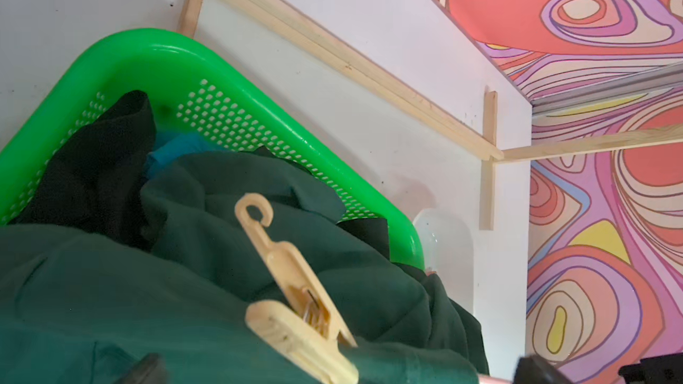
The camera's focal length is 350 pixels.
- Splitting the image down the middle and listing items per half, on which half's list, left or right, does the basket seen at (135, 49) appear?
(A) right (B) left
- (B)
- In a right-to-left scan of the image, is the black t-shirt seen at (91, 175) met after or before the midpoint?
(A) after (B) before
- (A)
